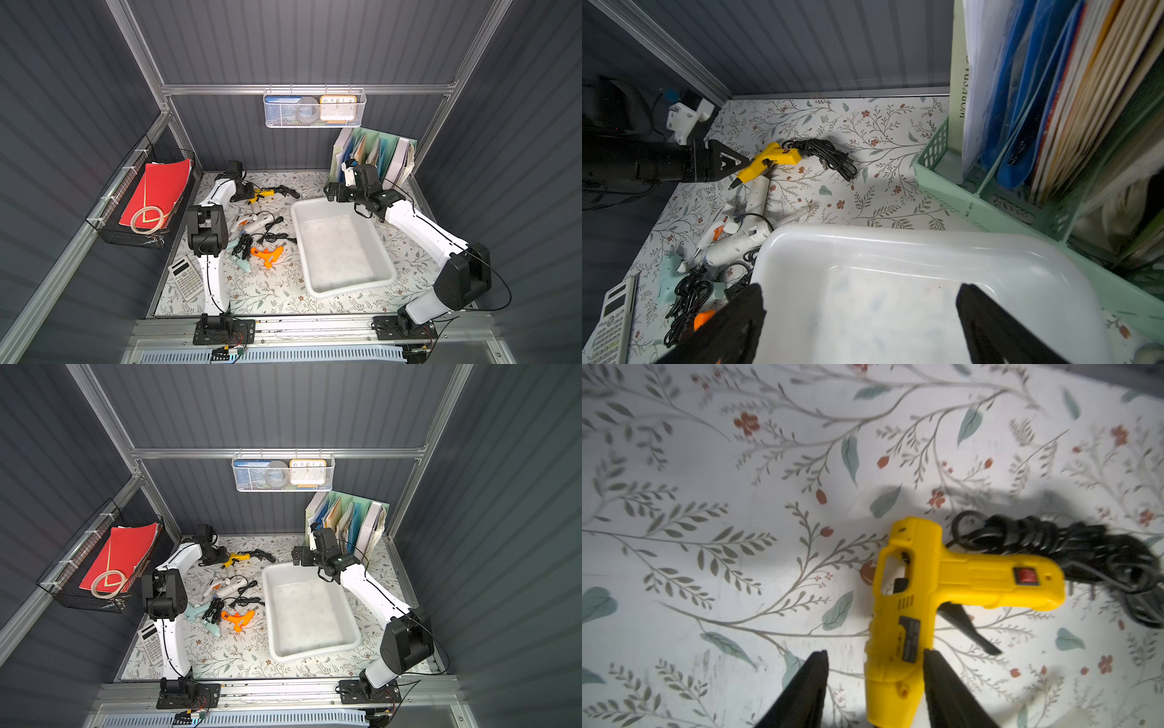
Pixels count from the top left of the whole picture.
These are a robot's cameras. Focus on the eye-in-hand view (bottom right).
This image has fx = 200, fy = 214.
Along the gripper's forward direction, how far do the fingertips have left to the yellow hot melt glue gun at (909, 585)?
Close to 3.5 cm.
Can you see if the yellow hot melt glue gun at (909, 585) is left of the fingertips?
No
